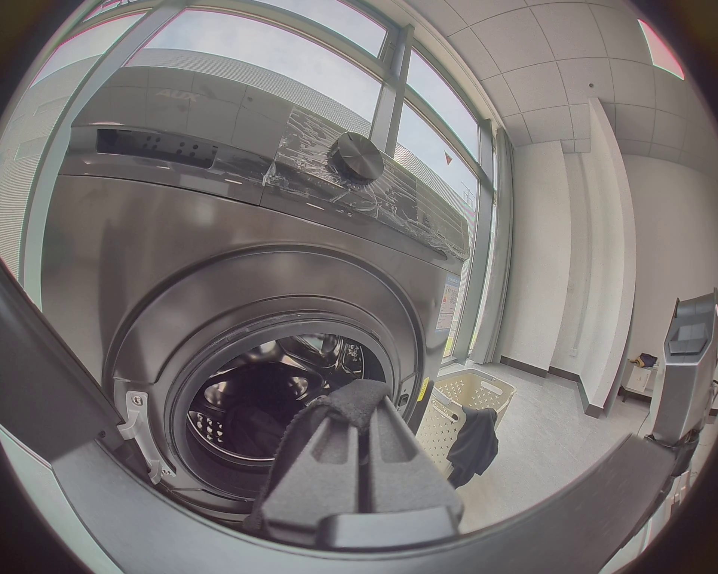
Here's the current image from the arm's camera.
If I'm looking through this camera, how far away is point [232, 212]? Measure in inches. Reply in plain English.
Seen from the camera, point [232, 212] lies at a depth of 5.3in.
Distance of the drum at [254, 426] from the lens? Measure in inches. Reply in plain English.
The drum at [254, 426] sits 13.6in from the camera.
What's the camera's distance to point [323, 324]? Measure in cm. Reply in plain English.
Point [323, 324] sits 20.3cm from the camera.
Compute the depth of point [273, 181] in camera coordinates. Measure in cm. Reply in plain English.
The distance from the camera to point [273, 181] is 14.5cm.
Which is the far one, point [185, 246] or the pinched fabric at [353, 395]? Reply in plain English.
Of point [185, 246] and the pinched fabric at [353, 395], the one farther from the camera is point [185, 246].
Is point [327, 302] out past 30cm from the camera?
Nope.
